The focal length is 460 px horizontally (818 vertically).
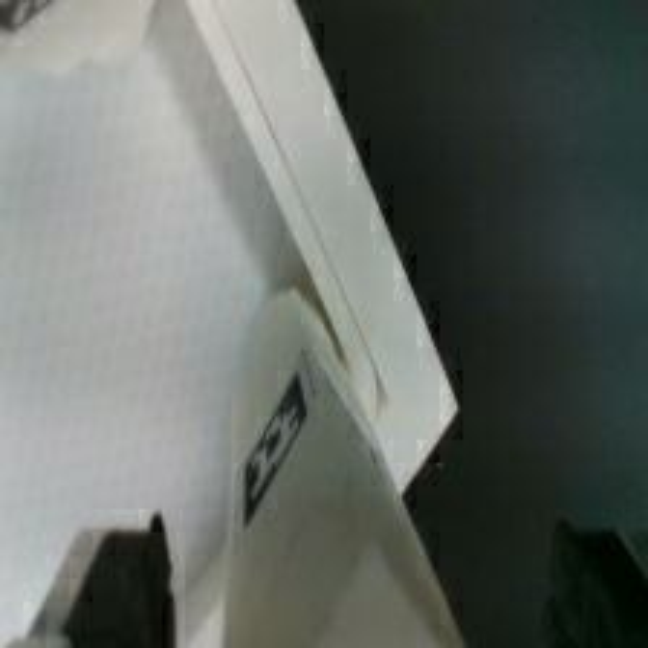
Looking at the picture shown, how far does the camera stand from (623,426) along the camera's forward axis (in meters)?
0.227

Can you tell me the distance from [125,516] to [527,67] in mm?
198

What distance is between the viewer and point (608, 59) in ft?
0.661

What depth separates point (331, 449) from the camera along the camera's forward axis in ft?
0.278

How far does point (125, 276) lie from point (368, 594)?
14.4 cm

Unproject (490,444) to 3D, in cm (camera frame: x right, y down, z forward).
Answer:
(7.6, 3.3, 21.5)

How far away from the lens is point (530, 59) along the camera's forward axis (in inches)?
7.69

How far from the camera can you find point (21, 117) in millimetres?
163

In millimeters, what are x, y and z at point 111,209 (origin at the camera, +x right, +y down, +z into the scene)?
(-82, -23, 172)

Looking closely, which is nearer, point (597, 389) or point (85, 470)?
point (85, 470)

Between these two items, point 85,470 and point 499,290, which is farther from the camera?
point 499,290

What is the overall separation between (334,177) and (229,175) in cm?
4.4

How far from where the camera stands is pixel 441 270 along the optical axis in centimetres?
20.0

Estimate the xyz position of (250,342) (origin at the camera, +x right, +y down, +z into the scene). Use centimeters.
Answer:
(-3.2, 0.5, 18.3)

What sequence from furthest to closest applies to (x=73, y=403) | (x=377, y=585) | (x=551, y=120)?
1. (x=551, y=120)
2. (x=73, y=403)
3. (x=377, y=585)

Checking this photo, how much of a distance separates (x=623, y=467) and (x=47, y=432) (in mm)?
262

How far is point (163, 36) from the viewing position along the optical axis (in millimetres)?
168

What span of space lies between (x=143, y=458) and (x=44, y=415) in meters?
0.037

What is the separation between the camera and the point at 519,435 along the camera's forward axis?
0.711ft

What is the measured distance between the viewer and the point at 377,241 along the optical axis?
16.7cm

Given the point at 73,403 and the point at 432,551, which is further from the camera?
the point at 432,551

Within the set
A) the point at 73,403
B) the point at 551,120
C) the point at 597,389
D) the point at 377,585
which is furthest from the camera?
the point at 597,389

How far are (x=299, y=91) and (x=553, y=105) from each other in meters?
0.117
